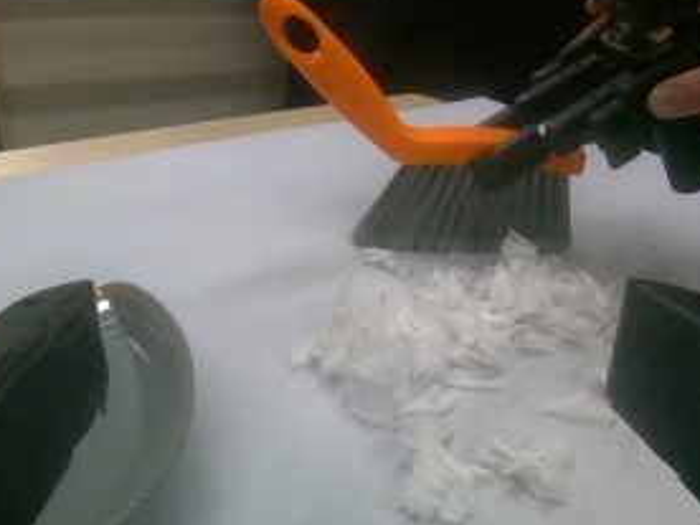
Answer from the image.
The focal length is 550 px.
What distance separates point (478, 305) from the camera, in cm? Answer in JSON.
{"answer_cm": 30.5}
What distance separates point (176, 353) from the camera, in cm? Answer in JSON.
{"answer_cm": 19.7}
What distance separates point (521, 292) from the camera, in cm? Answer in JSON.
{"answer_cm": 31.6}
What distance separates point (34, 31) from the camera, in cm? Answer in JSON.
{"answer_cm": 126.2}
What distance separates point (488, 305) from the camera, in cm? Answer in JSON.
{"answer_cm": 30.7}
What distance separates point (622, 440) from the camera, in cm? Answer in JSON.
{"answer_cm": 23.6}
